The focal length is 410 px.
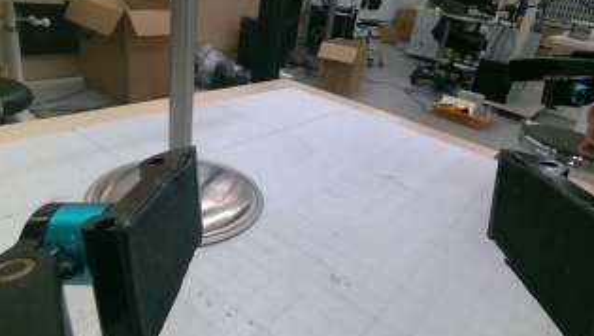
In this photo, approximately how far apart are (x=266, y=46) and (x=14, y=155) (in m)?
1.164

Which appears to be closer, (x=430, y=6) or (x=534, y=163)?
(x=534, y=163)

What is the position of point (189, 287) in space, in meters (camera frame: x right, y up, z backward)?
(-0.070, -0.078, -0.270)

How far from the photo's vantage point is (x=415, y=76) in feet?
11.676

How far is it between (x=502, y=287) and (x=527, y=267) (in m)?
0.267

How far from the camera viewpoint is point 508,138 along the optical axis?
8.441 feet

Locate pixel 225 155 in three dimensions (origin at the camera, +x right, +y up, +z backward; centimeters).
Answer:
(-7.9, 1.4, -45.2)

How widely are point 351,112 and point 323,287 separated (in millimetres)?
418

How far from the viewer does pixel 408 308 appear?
11.13 inches

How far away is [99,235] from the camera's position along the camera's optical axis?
66mm

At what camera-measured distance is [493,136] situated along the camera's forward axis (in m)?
2.552

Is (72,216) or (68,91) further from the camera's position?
(68,91)

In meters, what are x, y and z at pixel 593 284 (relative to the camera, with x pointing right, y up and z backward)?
(0.049, -0.019, -0.068)

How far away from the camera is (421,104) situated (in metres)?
3.017

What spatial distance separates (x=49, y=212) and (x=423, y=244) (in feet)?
1.055

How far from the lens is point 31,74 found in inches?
88.31

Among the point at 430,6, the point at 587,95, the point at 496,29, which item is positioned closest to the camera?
the point at 587,95

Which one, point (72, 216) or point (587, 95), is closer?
point (72, 216)

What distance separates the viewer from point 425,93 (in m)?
3.348

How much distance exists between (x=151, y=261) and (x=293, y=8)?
145.31 inches

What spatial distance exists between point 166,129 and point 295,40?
327.5 cm

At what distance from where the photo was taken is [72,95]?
7.292 feet

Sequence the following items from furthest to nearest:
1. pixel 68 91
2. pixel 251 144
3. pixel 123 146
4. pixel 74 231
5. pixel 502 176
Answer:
pixel 68 91 → pixel 251 144 → pixel 123 146 → pixel 502 176 → pixel 74 231
